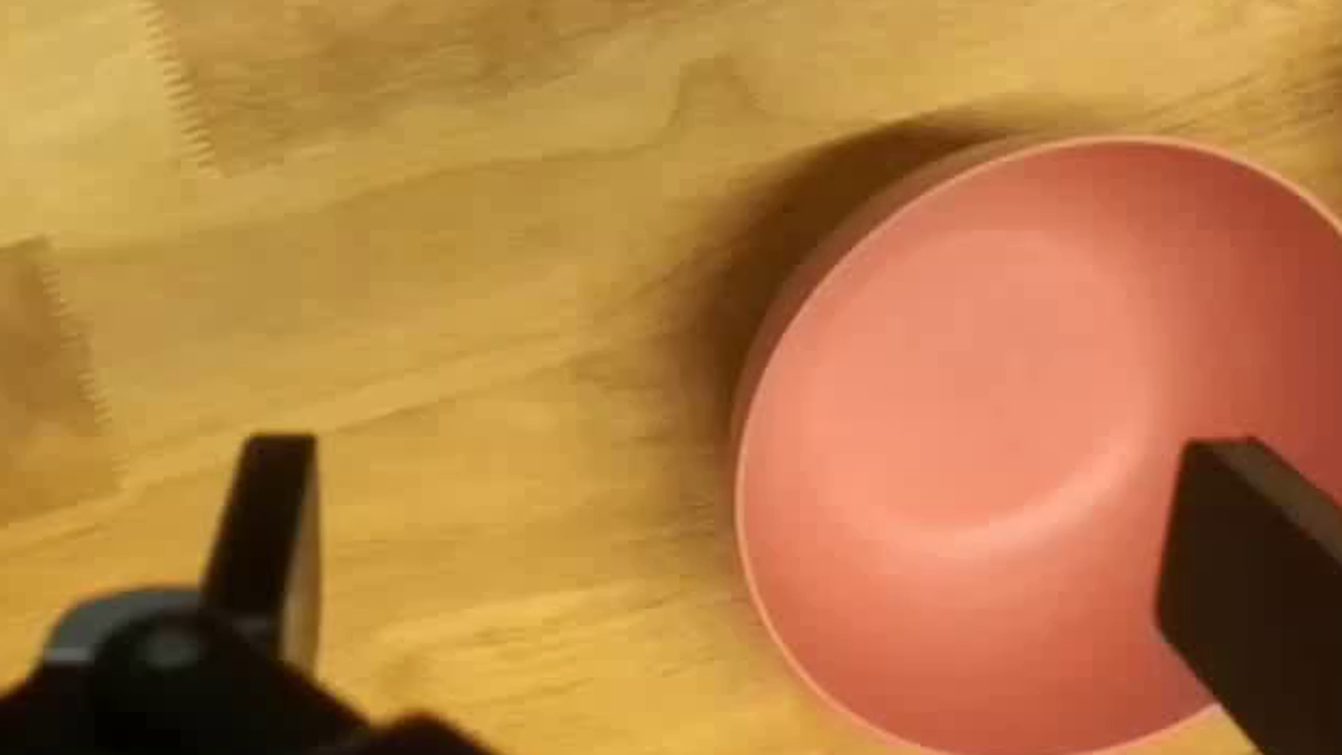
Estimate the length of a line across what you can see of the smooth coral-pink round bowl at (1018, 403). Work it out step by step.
Real span ≈ 17.8 cm
Edge pixels: (818, 694), (1279, 180)
Span in the image = √((1279 - 818)² + (694 - 180)²) = 690 px
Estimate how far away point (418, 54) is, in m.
0.413
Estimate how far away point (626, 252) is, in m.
0.434
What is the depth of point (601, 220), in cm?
43.1
